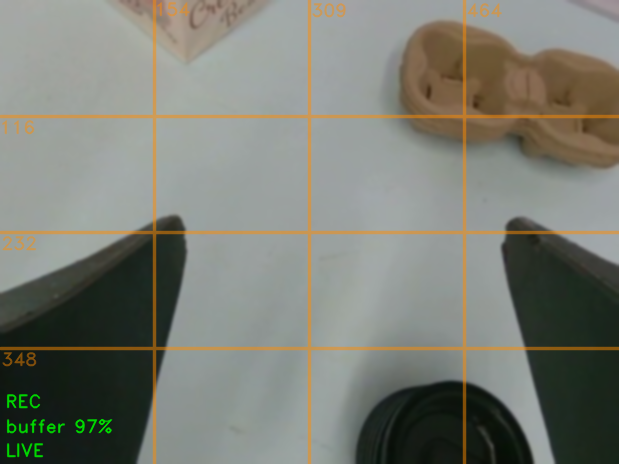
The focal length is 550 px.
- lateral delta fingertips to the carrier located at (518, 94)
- 0.14 meters to the right
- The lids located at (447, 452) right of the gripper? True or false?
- True
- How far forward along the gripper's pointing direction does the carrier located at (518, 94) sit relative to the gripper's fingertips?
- 0.26 meters
